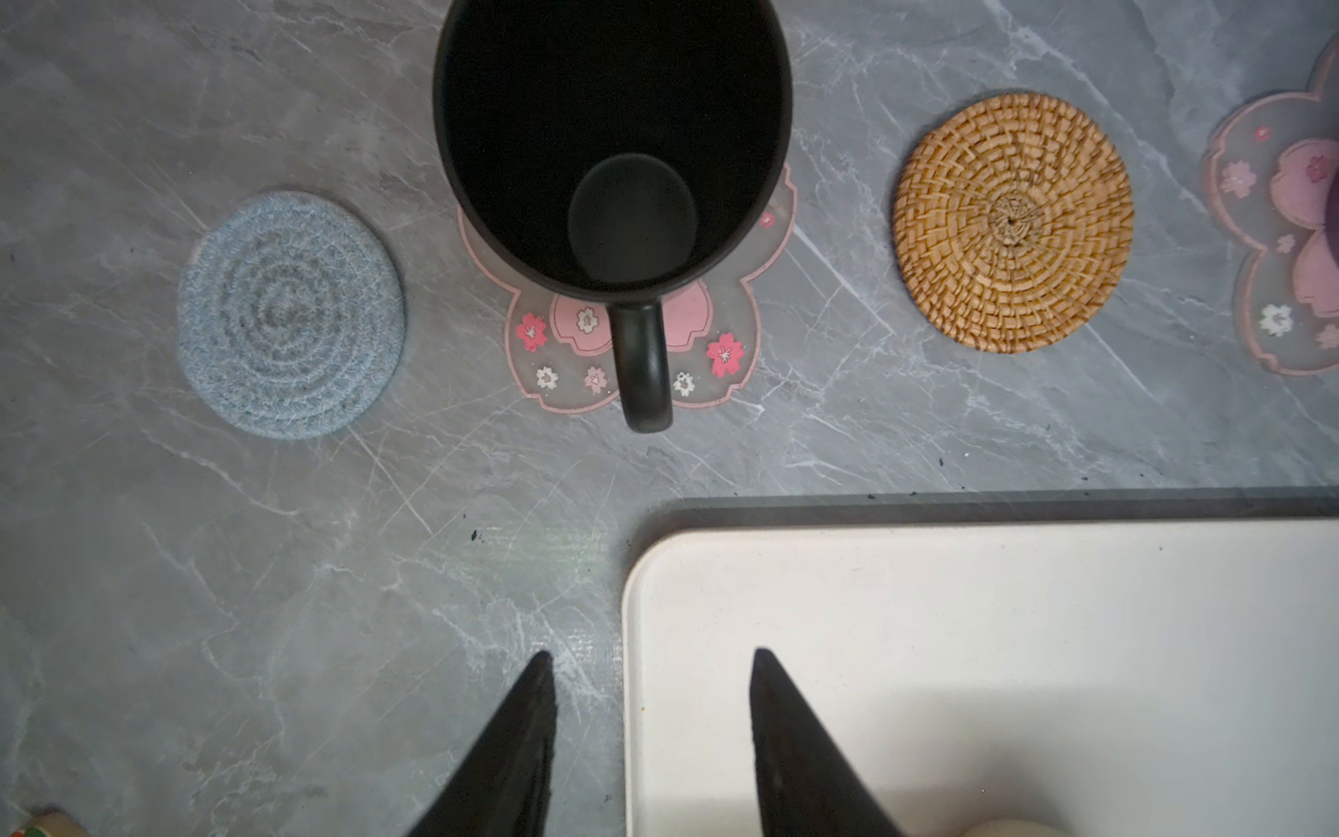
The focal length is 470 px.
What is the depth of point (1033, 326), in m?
0.214
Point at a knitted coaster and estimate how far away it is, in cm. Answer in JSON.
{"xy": [290, 298], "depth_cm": 21.7}
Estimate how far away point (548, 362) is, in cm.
22.2
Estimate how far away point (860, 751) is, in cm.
22.9
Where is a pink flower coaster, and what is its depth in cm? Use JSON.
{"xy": [555, 335], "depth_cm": 22.0}
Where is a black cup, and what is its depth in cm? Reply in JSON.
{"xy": [657, 161], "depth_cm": 20.6}
